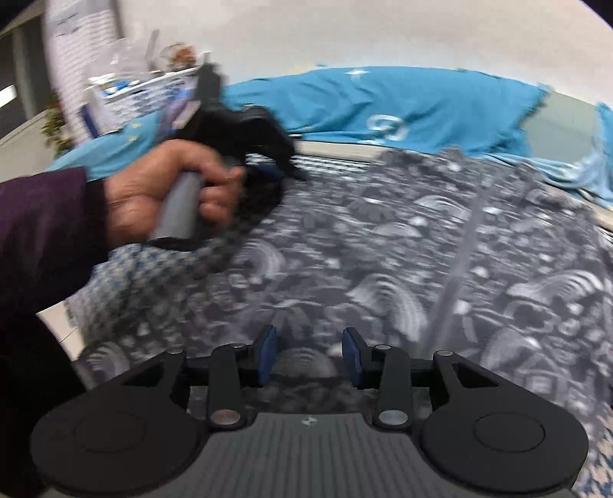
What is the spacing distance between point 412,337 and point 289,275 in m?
0.115

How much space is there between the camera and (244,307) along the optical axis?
0.716ft

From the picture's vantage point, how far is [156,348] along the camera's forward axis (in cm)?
19.5

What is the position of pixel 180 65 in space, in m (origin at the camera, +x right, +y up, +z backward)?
(-0.430, 0.672, -0.712)

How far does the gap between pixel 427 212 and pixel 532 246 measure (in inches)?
4.83

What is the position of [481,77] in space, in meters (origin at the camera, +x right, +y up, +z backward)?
(0.282, 0.310, -0.328)

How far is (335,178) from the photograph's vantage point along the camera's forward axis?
359 mm

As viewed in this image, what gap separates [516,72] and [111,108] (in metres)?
0.970

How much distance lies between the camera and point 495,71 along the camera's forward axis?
34.1cm

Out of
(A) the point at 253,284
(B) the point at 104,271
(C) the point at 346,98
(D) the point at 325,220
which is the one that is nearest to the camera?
(A) the point at 253,284

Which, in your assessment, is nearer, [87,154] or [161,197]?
[161,197]

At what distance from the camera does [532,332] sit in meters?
0.146

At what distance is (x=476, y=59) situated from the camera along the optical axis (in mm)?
351

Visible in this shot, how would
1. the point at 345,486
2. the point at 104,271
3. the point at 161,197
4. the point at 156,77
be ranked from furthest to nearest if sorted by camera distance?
the point at 156,77 → the point at 104,271 → the point at 161,197 → the point at 345,486

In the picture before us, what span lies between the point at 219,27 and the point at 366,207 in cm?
81.6

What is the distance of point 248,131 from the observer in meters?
0.247

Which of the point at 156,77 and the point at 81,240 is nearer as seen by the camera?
the point at 81,240

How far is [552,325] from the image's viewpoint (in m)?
0.146

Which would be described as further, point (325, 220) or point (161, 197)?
point (325, 220)

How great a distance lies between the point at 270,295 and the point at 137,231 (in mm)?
116

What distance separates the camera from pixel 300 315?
7.83 inches

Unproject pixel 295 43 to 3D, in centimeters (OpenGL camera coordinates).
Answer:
(-3.5, 54.9, -54.8)

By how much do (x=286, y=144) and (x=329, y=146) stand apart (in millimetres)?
267
